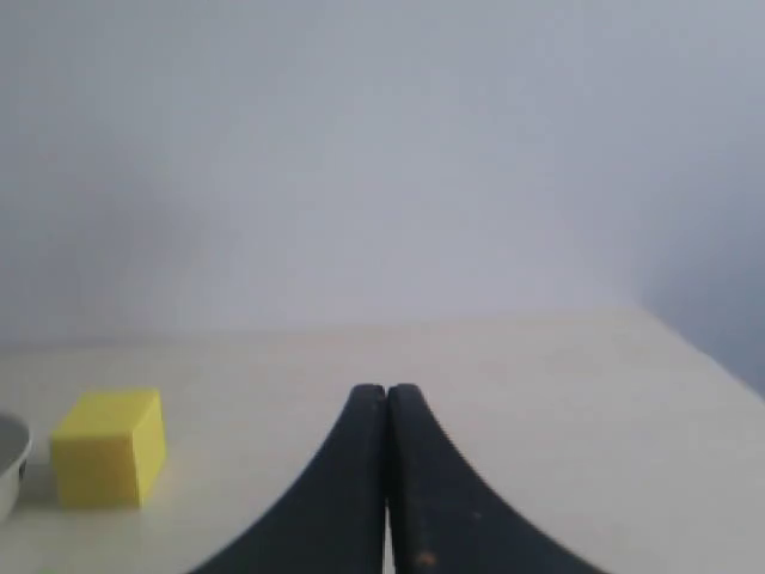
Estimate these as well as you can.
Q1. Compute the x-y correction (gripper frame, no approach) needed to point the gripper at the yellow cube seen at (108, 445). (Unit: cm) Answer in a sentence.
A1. Aligning the claw with the yellow cube seen at (108, 445) in the gripper's own frame takes 18.7 cm to the left and 18.7 cm down.

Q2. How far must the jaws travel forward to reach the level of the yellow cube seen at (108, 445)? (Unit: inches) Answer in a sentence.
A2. The approach-axis offset between the TCP and the yellow cube seen at (108, 445) is 9.5 in.

